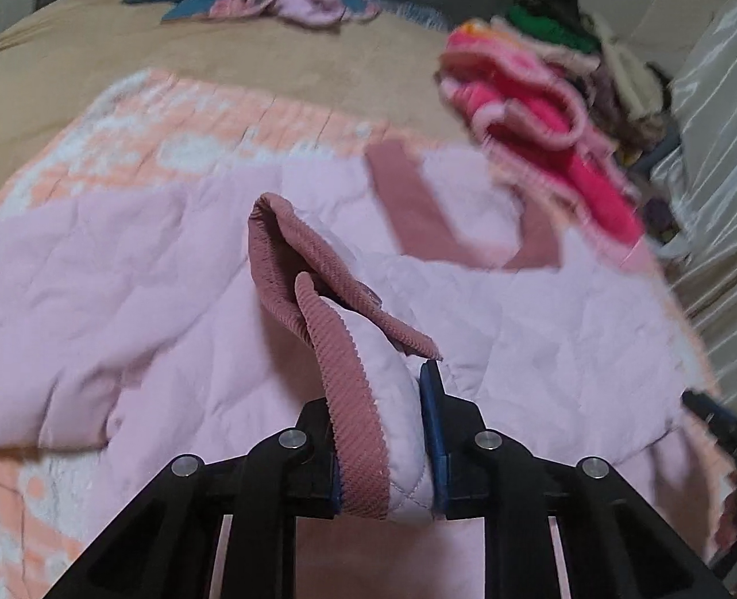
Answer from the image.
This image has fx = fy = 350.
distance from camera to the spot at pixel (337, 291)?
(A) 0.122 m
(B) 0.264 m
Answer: A
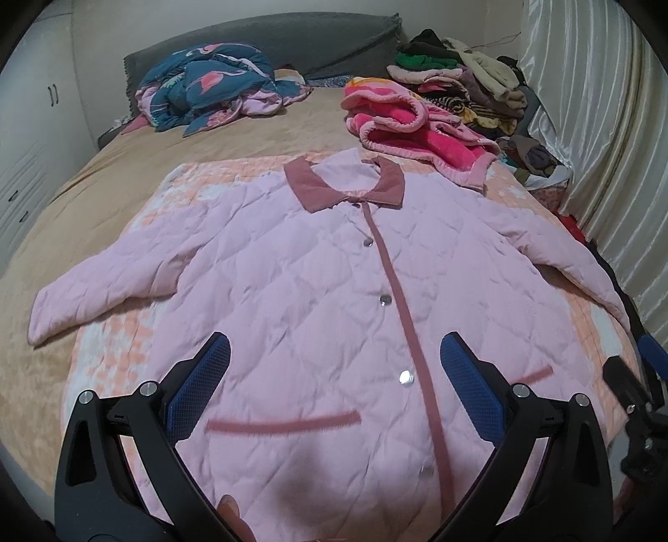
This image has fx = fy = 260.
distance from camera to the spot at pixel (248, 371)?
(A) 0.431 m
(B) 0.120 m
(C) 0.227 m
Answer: C
